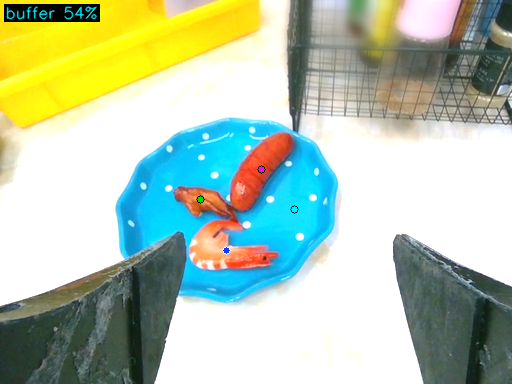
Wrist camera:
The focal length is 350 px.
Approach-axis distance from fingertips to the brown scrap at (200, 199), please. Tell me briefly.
About 0.11 m, forward only.
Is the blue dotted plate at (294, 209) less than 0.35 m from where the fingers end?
Yes
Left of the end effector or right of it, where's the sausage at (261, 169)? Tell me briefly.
From what I can see, left.
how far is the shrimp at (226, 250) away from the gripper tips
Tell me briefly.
0.15 m.
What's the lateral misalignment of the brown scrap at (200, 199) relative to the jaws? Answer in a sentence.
I'd say 0.08 m to the left.
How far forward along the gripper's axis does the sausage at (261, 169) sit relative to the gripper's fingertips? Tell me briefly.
Something like 0.14 m.
